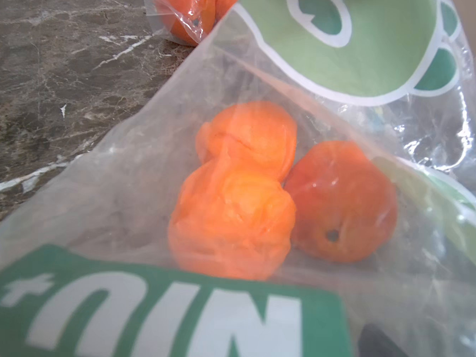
Before grasping, in my camera's picture, do I need to go up or down to point straight at the orange at pixel [253, 129]?
Up.

How far past the fingertips, in the pointing direction, is the orange at pixel [253, 129]?
6.2 cm.

